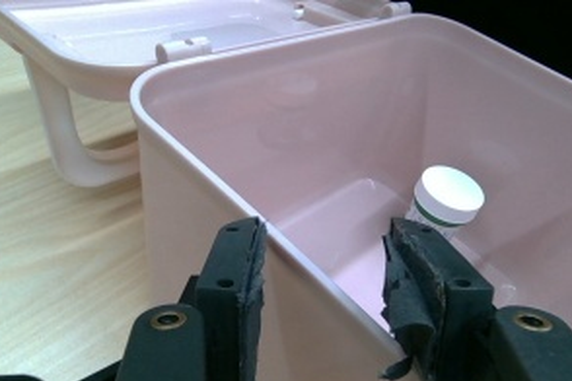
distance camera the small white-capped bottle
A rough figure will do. Approx. 10 in.
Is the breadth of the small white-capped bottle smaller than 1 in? No.
